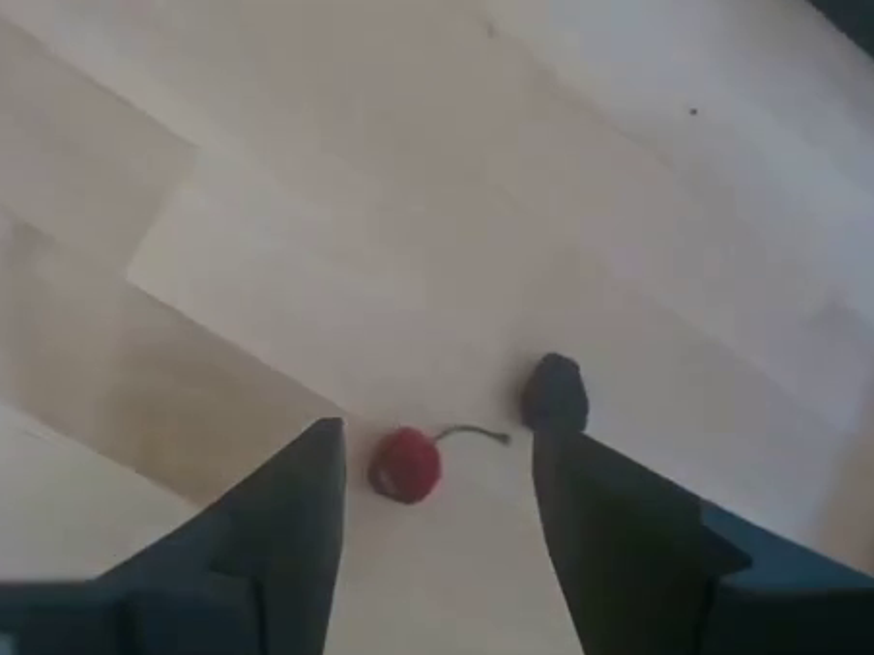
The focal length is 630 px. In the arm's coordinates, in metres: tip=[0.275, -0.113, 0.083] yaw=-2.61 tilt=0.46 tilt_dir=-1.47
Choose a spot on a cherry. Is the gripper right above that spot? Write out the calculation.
Cherry: pixel (408, 466)
Where the gripper would land: (366, 422)
Offset right in the picture: about 0.012 m
Offset up in the picture: about -0.014 m
Picture right, in the arm's axes = (cos(yaw), sin(yaw)) = (cos(-2.61), sin(-2.61)) = (-0.862, -0.507)
Picture up, in the arm's axes = (-sin(yaw), cos(yaw)) = (0.507, -0.862)
Move = offset right * picture right + offset up * picture up = 0.012 * (-0.862, -0.507) + (-0.014) * (0.507, -0.862) = (-0.017, 0.006) m
Goal = tip + move = (0.275, -0.113) + (-0.017, 0.006) = (0.258, -0.107) m
Length of the move = sqrt((-0.017)^2 + 0.006^2) = 0.018 m
Lined up (within 0.02 m)? 0.018 < 0.02, so yes
